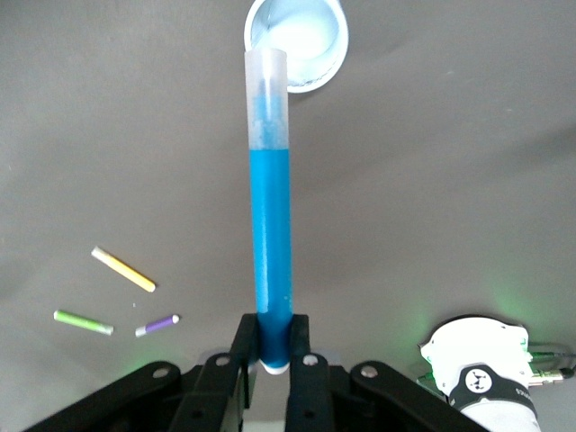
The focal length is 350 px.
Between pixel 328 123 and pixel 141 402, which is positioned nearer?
pixel 141 402

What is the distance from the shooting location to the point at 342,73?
0.407 metres

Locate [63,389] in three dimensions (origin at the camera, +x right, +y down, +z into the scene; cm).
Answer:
(-69.2, 52.4, 105.1)

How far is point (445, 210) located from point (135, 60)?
0.461 m

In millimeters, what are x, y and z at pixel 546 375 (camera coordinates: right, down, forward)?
(491, 304, 662)

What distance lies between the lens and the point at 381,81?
0.407 metres

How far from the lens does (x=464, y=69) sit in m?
0.387

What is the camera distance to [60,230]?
0.633 metres

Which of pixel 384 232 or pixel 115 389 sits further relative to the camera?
pixel 384 232

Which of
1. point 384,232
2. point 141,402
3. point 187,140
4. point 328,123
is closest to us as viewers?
point 141,402

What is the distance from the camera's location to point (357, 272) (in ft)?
1.952

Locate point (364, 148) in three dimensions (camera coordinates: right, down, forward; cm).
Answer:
(9.7, -9.0, 46.0)

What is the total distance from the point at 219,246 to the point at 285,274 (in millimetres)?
475

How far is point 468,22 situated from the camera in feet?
1.183

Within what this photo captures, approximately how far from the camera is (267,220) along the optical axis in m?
0.137

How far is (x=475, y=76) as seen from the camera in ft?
1.279

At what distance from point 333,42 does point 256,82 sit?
0.287m

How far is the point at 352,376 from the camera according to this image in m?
0.109

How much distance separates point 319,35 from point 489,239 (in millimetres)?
381

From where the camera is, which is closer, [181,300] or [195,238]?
[195,238]

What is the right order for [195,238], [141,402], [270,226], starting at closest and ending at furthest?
[141,402] → [270,226] → [195,238]

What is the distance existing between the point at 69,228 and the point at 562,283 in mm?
842

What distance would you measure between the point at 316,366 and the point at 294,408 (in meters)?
0.026
